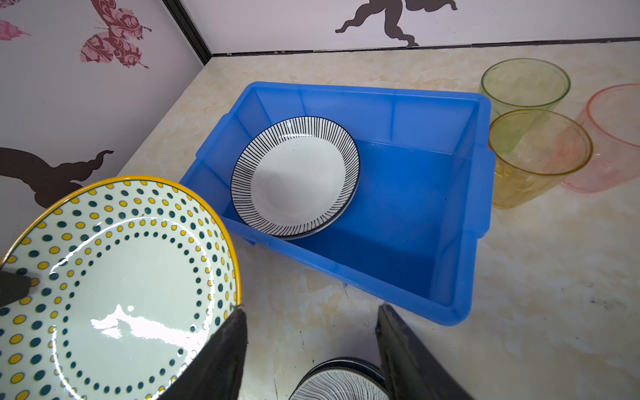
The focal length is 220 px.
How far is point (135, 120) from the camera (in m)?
0.617
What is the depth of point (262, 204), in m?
0.343
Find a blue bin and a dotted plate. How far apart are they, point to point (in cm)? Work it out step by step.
Blue bin: pixel (396, 247), depth: about 29.3 cm
Dotted plate: pixel (125, 256), depth: about 20.7 cm
Difference in the image plane: about 28.4 cm
Depth difference = 29.3 - 20.7 = 8.6 cm
Distance = sqrt(difference in the image plane^2 + depth difference^2) = sqrt(28.4^2 + 8.6^2) = 29.7 cm
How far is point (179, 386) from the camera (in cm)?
5.9
